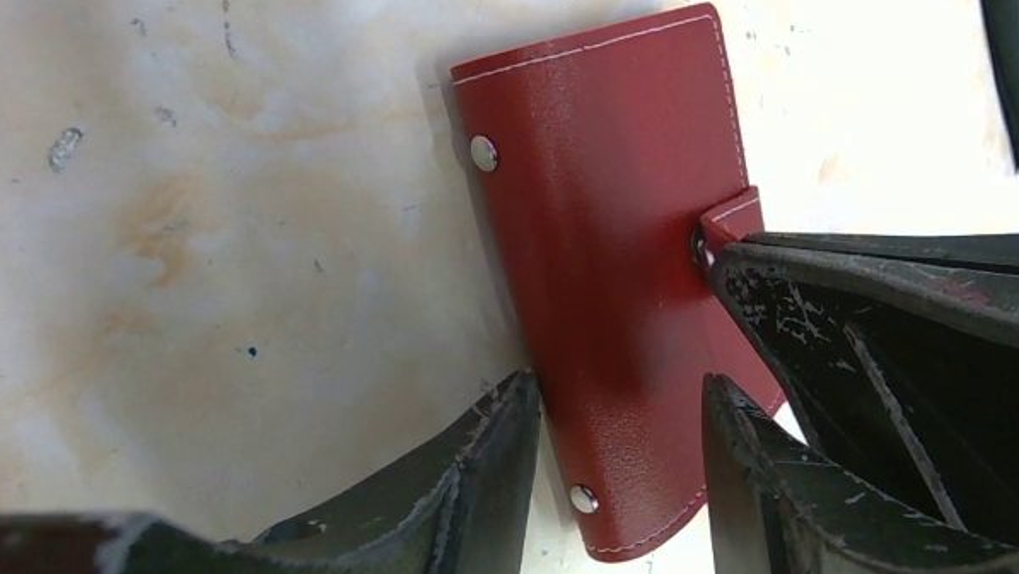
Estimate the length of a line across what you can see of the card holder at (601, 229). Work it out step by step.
True size ≈ 10.6 cm
Edges: (580, 33), (699, 509)
Size in the image = √((699 − 580)² + (509 − 33)²) = 491 px
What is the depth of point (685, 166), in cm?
15.9
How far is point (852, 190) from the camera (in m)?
0.26
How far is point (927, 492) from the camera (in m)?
0.12
